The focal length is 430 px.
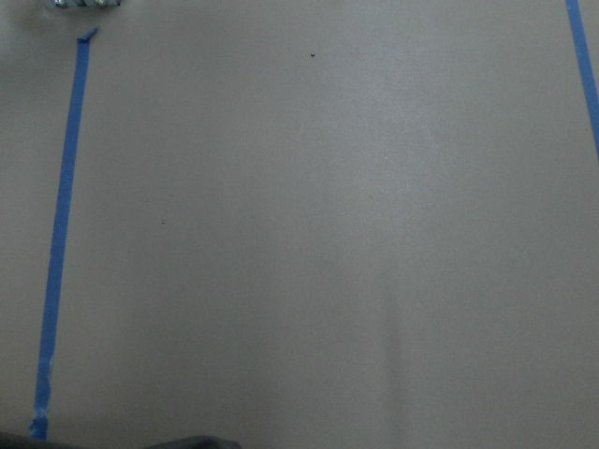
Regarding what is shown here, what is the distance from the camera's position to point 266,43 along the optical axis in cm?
35.3

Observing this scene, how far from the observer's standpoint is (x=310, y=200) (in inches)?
12.47

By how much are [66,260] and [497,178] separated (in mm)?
317

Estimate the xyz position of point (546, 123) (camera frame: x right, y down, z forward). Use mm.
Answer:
(188, -76, 331)

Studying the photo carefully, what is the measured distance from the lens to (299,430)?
0.276 metres

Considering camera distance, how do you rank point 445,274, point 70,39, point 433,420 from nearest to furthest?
point 433,420
point 445,274
point 70,39

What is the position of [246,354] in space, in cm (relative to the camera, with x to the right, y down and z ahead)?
(-3.6, 8.8, 28.9)

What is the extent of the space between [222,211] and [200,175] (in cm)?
3.3

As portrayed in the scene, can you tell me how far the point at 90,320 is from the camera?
0.970 feet

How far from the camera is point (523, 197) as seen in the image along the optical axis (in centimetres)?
31.6

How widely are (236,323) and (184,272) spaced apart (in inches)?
2.01

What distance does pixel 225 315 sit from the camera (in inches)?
11.64

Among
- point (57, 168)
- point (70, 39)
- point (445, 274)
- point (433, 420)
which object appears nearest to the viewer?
point (433, 420)

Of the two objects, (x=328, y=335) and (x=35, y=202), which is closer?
(x=328, y=335)

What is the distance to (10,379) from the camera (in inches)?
11.24

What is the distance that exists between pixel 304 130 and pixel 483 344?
198 mm

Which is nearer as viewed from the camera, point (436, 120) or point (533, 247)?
point (533, 247)

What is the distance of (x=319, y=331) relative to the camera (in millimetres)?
292

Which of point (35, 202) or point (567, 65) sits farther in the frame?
point (567, 65)

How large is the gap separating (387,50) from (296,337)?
236 millimetres

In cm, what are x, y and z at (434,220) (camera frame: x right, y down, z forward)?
(9.7, -0.2, 31.2)

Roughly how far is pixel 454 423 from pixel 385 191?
0.161 meters

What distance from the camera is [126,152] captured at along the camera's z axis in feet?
1.077
